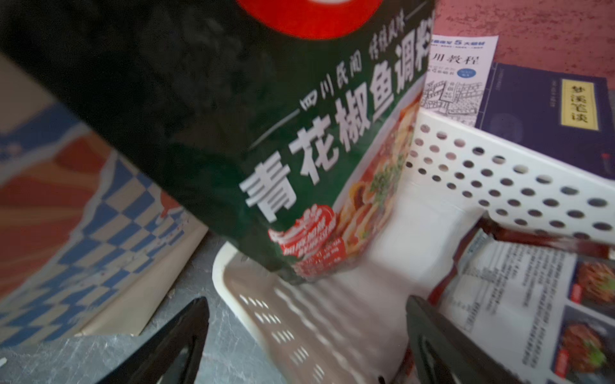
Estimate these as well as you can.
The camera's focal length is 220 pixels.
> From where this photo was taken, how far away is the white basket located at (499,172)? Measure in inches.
About 7.4 in.
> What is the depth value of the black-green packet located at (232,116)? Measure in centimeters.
It's 6.6 cm away.
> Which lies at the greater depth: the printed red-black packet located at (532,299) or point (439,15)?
Point (439,15) is deeper.
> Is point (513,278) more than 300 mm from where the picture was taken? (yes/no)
no
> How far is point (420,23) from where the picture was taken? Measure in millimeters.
Close to 113 mm.
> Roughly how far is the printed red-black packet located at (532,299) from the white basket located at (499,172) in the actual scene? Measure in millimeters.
The distance is about 94 mm.
